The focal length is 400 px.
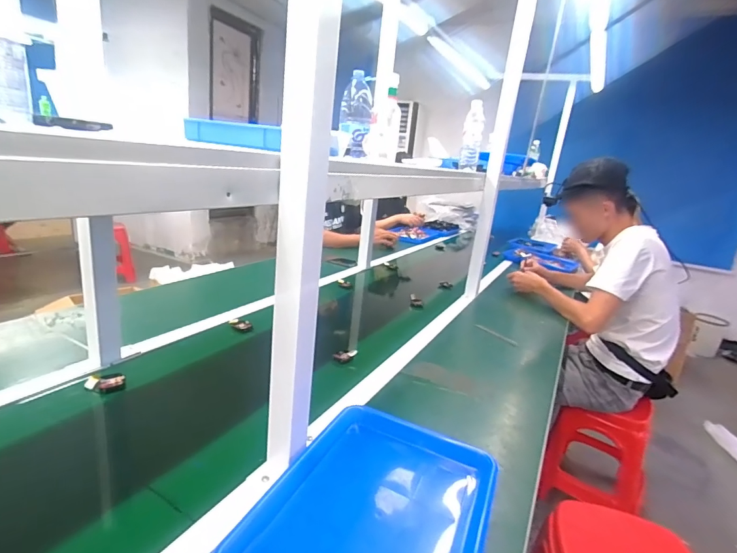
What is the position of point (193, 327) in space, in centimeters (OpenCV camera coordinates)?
(-40.0, 11.5, 91.5)

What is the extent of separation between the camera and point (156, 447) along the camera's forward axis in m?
0.824

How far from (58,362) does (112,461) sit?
0.760 feet

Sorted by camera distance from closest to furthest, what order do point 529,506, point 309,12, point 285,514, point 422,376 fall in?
1. point 309,12
2. point 285,514
3. point 529,506
4. point 422,376

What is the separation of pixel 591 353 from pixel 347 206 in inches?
53.02

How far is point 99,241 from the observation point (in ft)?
2.247

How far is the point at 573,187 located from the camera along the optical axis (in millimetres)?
1484

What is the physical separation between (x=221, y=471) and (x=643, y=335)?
1.423 m

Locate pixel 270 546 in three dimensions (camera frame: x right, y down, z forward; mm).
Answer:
(-110, 301, 451)

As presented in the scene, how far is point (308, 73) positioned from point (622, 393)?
1.573m

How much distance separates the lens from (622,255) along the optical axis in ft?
4.248

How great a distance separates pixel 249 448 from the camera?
2.008 ft

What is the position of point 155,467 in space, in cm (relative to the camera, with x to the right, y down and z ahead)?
(-43.4, 38.9, 82.1)

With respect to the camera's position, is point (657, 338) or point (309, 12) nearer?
point (309, 12)

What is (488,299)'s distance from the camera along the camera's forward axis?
1507mm

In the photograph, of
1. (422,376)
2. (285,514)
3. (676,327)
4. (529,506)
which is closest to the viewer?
(285,514)

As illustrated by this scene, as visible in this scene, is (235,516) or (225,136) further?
(225,136)

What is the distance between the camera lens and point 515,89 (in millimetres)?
1227

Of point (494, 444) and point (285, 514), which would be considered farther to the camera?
point (494, 444)

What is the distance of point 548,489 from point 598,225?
99.9 cm

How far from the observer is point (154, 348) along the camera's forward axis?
2.725ft

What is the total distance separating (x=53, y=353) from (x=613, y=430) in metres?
1.714

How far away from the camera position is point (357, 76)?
3.888 feet
